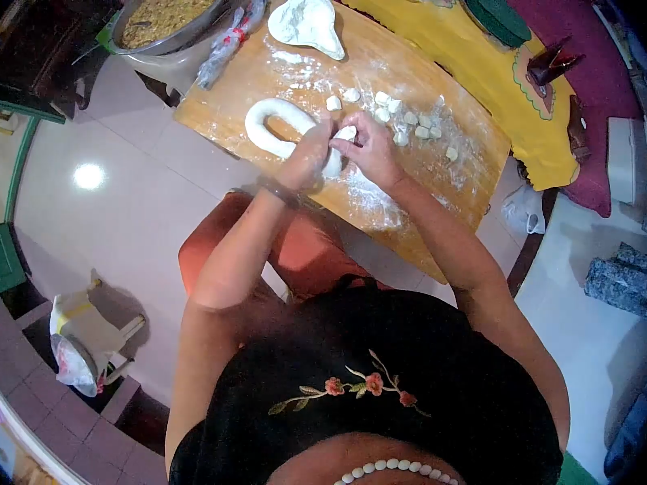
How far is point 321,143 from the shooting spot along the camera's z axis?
323 mm

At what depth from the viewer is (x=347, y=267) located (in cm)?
46.4

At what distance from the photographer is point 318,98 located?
42.1 centimetres

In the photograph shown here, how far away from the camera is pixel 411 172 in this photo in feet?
1.541

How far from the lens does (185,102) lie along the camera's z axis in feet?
1.249

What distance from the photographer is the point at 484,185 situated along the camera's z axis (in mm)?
506

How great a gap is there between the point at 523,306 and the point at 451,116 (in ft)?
3.503

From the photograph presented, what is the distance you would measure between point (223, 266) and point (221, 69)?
1.253 feet

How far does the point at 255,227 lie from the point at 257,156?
177mm

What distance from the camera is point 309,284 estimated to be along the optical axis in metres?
0.431

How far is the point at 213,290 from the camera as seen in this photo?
29.6cm

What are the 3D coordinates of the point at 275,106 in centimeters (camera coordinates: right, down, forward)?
(-8.4, -24.2, 39.2)

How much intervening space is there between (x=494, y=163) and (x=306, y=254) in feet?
1.716

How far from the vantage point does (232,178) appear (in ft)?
2.754

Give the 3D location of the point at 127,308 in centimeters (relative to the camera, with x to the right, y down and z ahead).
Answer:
(-84.4, 28.9, 81.1)

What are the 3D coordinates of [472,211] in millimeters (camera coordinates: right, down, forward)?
(352, -71, 511)
